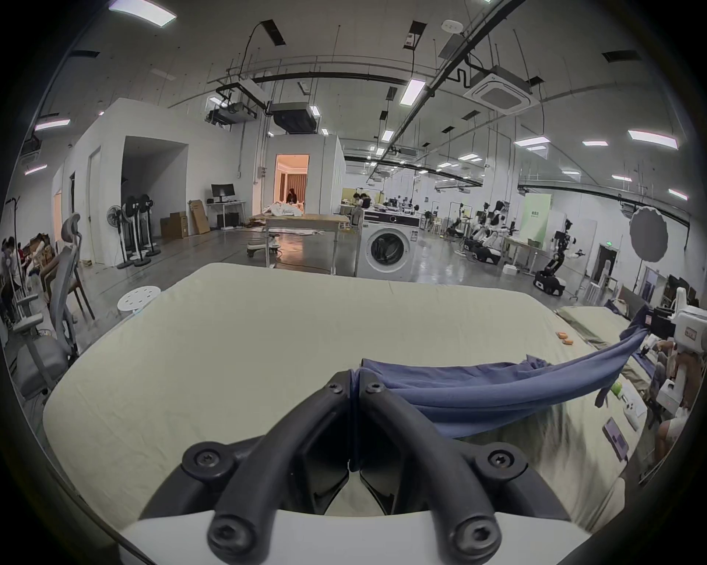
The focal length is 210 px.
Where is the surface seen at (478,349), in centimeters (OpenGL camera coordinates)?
(39.5, -21.3, -56.7)

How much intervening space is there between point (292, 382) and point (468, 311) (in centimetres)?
74.5

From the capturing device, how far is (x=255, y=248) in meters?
2.95

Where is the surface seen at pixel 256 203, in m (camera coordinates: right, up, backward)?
(-3.191, 2.590, -5.996)

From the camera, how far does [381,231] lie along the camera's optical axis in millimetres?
2074

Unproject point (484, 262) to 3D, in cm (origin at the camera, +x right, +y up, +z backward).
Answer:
(320.9, 51.8, -447.8)

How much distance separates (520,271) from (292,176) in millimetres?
7645

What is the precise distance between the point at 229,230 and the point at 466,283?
5.79 metres

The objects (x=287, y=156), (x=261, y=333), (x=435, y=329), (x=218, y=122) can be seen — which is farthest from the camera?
(x=287, y=156)

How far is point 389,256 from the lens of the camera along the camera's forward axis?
230.6 cm

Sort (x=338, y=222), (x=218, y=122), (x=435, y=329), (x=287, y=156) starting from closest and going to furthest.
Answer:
(x=435, y=329) → (x=338, y=222) → (x=218, y=122) → (x=287, y=156)

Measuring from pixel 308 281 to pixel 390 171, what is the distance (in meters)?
7.59

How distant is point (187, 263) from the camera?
251.2 centimetres

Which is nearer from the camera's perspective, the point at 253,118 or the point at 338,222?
the point at 338,222

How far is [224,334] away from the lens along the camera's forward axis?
508 mm

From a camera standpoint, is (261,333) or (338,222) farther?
(338,222)

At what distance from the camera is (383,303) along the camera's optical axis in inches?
31.86

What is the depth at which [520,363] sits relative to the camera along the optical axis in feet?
1.58

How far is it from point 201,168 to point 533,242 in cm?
867.1

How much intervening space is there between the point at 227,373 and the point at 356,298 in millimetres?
548

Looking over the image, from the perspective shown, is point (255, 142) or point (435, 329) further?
point (255, 142)

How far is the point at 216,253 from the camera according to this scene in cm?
306.5

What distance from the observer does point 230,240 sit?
4.02m
